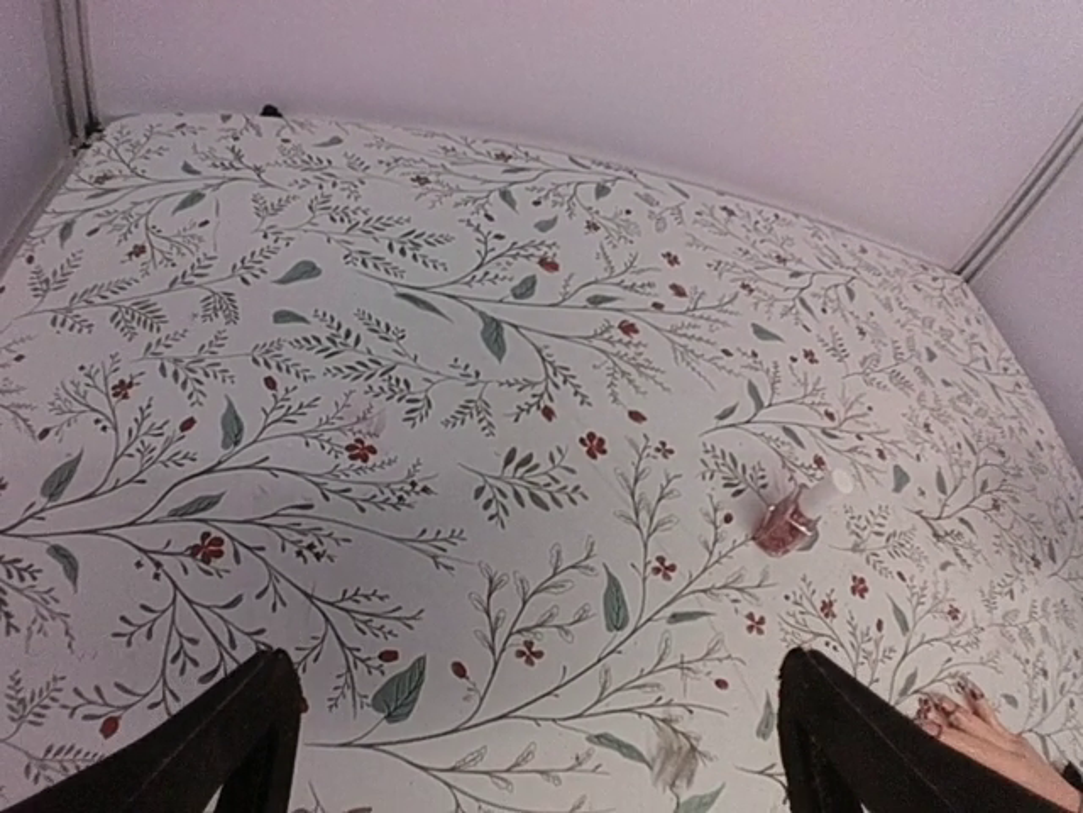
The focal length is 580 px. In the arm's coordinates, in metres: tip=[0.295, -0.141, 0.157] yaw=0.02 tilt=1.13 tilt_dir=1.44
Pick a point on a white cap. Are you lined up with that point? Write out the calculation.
White cap: at (814, 500)
Spot straight below the gripper: (428, 741)
Offset right in the image ~ 0.203 m
Offset up in the image ~ 0.124 m
Image right, in the arm's axes = (cos(yaw), sin(yaw)) = (cos(0.02), sin(0.02)) = (1.000, 0.020)
Image up, in the arm's axes = (-sin(yaw), cos(yaw)) = (-0.020, 1.000)
Move = offset right * image right + offset up * image up = 0.203 * (1.000, 0.020) + 0.124 * (-0.020, 1.000) = (0.201, 0.128) m
Goal = tip + move = (0.295, -0.141) + (0.201, 0.128) = (0.496, -0.013) m
Distance to move = sqrt(0.201**2 + 0.128**2) = 0.238 m
Lined up (within 0.02 m)? 0.238 >= 0.02, so no
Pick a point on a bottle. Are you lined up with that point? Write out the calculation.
Bottle: at (787, 529)
Spot straight below the gripper: (428, 741)
Offset right in the image ~ 0.192 m
Offset up in the image ~ 0.113 m
Image right, in the arm's axes = (cos(yaw), sin(yaw)) = (cos(0.02), sin(0.02)) = (1.000, 0.020)
Image up, in the arm's axes = (-sin(yaw), cos(yaw)) = (-0.020, 1.000)
Move = offset right * image right + offset up * image up = 0.192 * (1.000, 0.020) + 0.113 * (-0.020, 1.000) = (0.190, 0.117) m
Goal = tip + move = (0.295, -0.141) + (0.190, 0.117) = (0.485, -0.024) m
Distance to move = sqrt(0.190**2 + 0.117**2) = 0.223 m
Lined up (within 0.02 m)? 0.223 >= 0.02, so no
